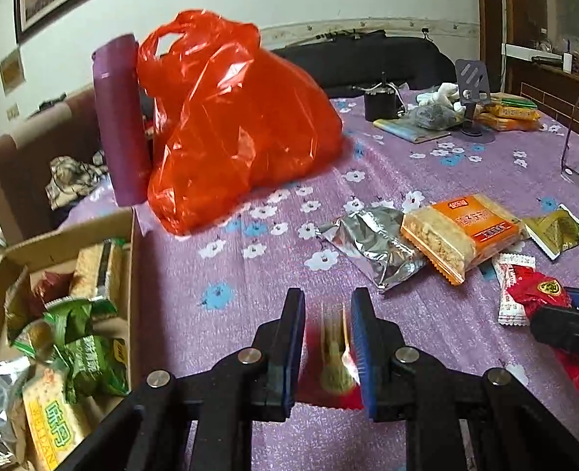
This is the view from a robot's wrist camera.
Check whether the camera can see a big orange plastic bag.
Yes.
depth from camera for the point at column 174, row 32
28.9 cm.
